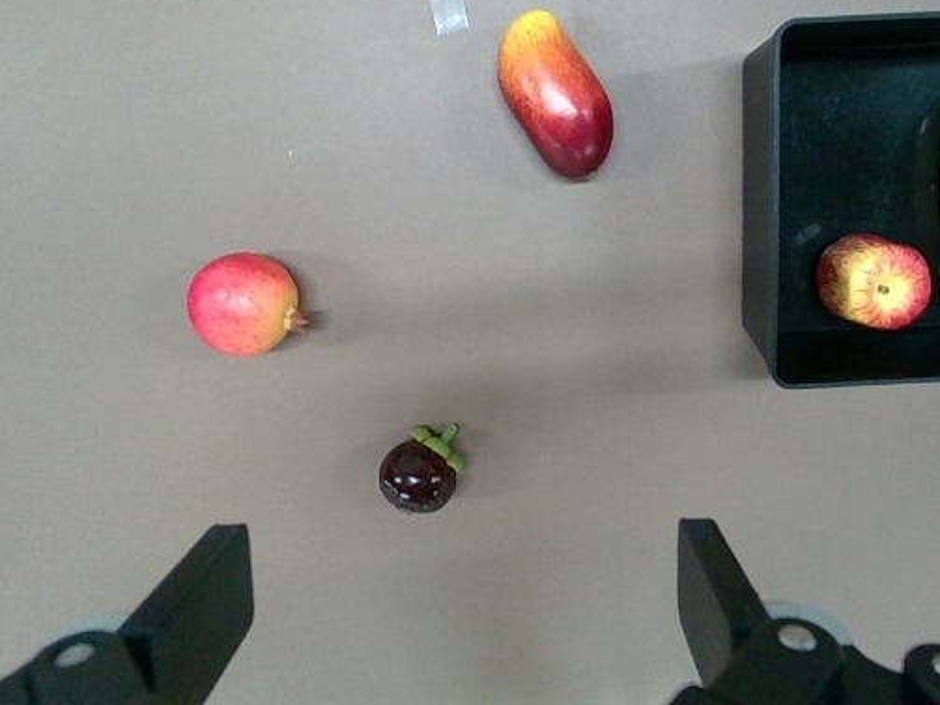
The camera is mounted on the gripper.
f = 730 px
**is the gripper right of the small dark fruit**
yes

**Alignment to the apple at (871, 279), two components please: lateral and vertical.**
right 26.5cm; up 2.1cm

**how far forward along the gripper's pointing direction is the apple at (871, 279) relative to the finger tips**
approx. 35.3cm

**Along the direction of approach, how far does the small dark fruit lie ahead of the tips?**
approx. 38.3cm

